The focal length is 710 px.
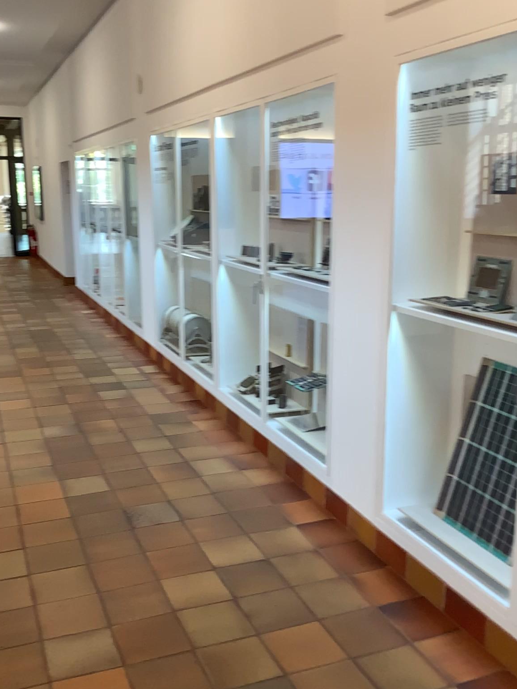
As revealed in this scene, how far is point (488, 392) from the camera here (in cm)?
297

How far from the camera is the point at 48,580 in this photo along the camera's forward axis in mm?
2999

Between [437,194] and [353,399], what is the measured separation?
100 cm

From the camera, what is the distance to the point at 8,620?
272 centimetres

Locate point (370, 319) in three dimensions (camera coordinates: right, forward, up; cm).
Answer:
(50, 320, 12)

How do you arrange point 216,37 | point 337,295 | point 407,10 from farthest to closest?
point 216,37, point 337,295, point 407,10

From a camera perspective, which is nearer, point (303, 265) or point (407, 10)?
point (407, 10)

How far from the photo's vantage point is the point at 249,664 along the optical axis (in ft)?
8.20

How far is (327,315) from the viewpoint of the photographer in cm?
348

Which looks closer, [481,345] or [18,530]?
[481,345]

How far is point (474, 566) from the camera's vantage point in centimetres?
276

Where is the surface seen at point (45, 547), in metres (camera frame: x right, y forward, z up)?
(-0.98, 3.27, -0.93)

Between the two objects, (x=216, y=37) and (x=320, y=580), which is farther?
(x=216, y=37)

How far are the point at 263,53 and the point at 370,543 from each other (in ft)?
8.58

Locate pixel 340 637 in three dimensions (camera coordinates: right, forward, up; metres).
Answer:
(0.30, 2.66, -1.08)

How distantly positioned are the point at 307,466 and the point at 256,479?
1.04 ft

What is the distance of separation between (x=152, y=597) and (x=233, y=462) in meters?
1.48

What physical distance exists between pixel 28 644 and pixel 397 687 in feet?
4.30

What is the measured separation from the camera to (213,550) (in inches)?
129

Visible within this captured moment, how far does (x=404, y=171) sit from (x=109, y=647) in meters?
2.22

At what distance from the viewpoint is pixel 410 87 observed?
301 cm

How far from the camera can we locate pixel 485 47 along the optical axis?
284cm

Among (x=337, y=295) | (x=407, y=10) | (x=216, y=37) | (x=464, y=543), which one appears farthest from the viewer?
(x=216, y=37)
